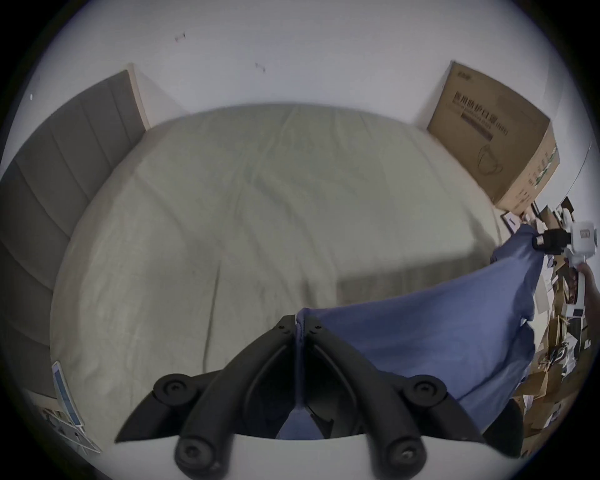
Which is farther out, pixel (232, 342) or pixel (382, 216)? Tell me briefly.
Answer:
Probably pixel (382, 216).
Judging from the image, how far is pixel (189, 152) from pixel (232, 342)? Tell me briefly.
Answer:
Roughly 452 mm.
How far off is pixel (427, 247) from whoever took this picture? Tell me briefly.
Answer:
267 mm.
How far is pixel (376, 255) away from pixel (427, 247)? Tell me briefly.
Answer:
About 116 mm, straight-line.
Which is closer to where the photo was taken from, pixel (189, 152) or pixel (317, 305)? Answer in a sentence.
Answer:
Pixel (317, 305) is closer.
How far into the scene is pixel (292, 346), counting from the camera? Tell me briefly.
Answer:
Roughly 83 mm.
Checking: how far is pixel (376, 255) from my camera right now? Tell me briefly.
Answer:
Close to 250 mm.
